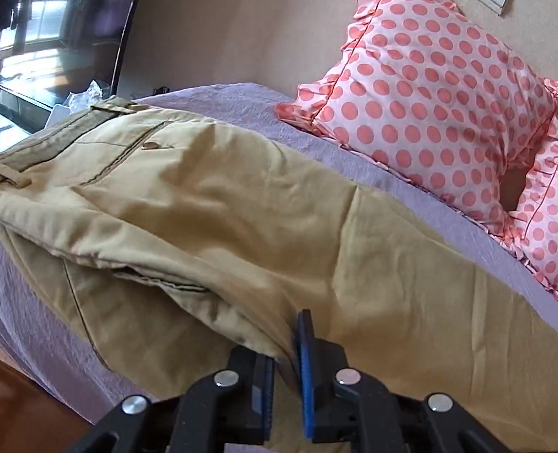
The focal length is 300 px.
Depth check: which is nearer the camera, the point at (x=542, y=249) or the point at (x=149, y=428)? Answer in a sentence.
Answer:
That would be the point at (x=149, y=428).
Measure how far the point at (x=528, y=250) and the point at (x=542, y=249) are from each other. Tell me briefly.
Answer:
Best guess: 3.4 centimetres.
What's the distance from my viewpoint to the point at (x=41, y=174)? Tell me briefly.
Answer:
Roughly 15.3 centimetres.
